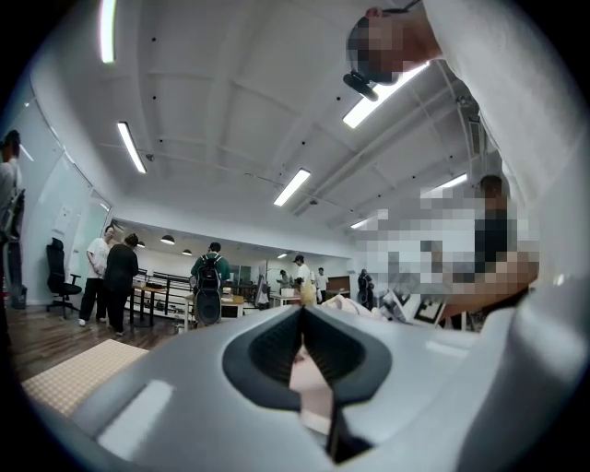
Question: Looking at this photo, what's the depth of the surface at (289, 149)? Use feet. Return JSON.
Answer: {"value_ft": 8.2}

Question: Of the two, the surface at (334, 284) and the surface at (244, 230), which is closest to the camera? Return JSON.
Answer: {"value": "surface at (244, 230)"}

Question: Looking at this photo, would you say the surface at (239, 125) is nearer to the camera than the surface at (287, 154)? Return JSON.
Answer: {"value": true}

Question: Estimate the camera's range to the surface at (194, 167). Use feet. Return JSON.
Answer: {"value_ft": 9.1}

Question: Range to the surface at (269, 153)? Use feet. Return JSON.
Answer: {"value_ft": 8.7}

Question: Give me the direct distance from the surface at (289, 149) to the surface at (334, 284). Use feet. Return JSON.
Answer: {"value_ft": 16.0}

